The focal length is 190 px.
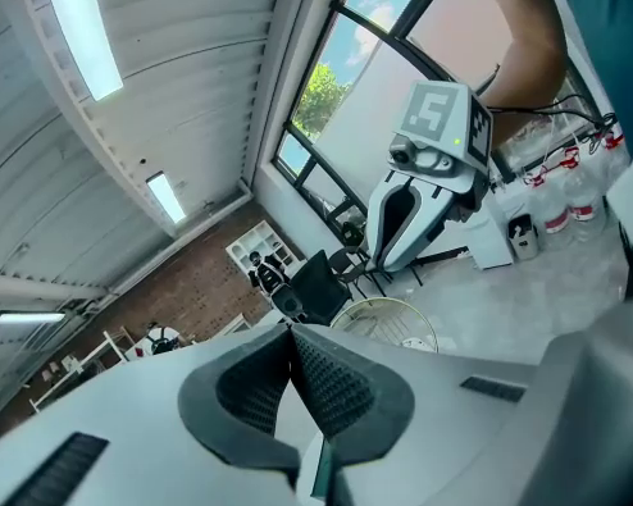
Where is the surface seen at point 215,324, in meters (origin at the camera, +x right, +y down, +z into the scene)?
(-2.256, 1.717, 4.012)

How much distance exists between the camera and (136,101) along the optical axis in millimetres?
1040

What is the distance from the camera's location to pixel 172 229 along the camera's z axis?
3416 millimetres

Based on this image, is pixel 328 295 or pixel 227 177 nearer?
pixel 328 295

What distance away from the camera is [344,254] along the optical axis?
135.88 inches

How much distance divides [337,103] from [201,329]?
16.869 feet

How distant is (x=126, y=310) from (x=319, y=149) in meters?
5.419

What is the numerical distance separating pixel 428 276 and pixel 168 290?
5.005 metres

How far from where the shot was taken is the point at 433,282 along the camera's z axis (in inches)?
89.57

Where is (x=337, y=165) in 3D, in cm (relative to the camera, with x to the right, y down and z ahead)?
(39.4, -149.8, 314.5)

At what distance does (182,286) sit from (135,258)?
4.180 ft

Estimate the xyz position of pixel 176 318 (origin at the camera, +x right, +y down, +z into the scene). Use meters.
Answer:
(-3.095, 1.581, 3.642)

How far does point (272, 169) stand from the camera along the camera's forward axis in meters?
3.954

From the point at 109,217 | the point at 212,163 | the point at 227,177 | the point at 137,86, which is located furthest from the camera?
the point at 227,177

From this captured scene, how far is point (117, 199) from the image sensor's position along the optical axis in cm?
178.1

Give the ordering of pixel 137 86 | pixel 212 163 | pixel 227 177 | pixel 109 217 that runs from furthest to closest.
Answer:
pixel 227 177 > pixel 212 163 > pixel 109 217 > pixel 137 86

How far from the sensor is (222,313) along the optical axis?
4.122 metres

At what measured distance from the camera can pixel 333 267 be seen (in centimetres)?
344.7

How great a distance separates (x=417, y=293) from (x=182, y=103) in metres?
3.672

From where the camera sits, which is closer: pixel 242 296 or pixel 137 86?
pixel 137 86

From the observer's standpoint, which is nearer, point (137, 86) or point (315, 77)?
point (137, 86)

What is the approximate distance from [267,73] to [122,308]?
5479 millimetres

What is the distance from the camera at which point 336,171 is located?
3248 mm
